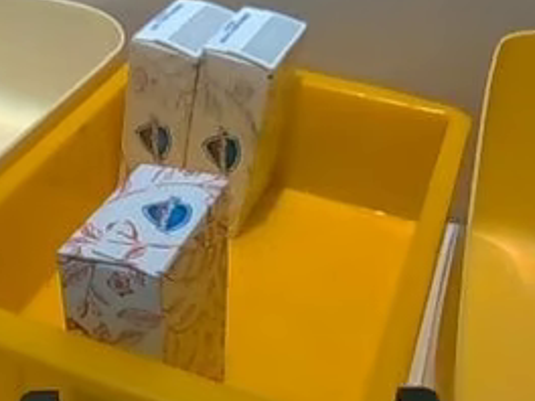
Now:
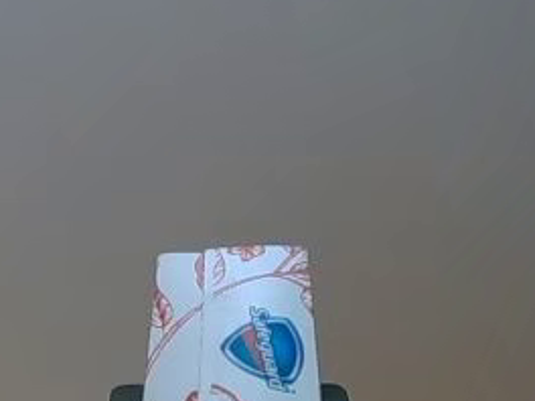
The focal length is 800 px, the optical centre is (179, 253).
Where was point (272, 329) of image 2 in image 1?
moved
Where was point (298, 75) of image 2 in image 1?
out of view
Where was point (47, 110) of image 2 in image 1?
out of view
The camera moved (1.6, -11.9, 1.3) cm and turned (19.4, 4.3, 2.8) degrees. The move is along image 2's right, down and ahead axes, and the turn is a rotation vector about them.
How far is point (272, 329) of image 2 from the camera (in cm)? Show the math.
Match in image 1: it moved, so can't triangulate
Depth ≈ 15.8 cm
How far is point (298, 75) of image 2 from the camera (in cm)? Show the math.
Match in image 1: out of view, so can't triangulate
Depth ≈ 34.7 cm
